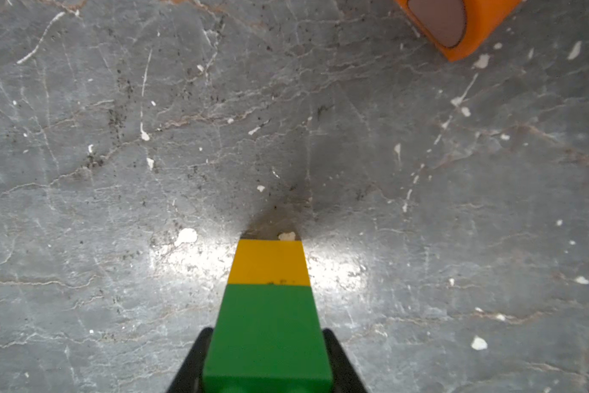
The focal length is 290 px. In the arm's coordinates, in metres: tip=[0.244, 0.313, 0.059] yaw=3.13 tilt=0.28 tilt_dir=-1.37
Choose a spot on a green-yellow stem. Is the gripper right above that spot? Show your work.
Green-yellow stem: pixel (270, 277)
Where the gripper would land: (270, 342)
Offset right in the picture ≈ -0.002 m
Offset up in the picture ≈ 0.012 m
Picture right, in the arm's axes = (cos(yaw), sin(yaw)) = (cos(3.13), sin(3.13)) = (-1.000, 0.012)
Picture up, in the arm's axes = (-sin(yaw), cos(yaw)) = (-0.012, -1.000)
Move = offset right · picture right + offset up · picture up = -0.002 · (-1.000, 0.012) + 0.012 · (-0.012, -1.000) = (0.002, -0.012) m
New position = tip + move = (0.244, 0.313) + (0.002, -0.012) = (0.246, 0.301) m
Length of the move = √(0.002² + (-0.012)²) = 0.012 m
Lined up (within 0.02 m)? 0.012 < 0.02, so yes
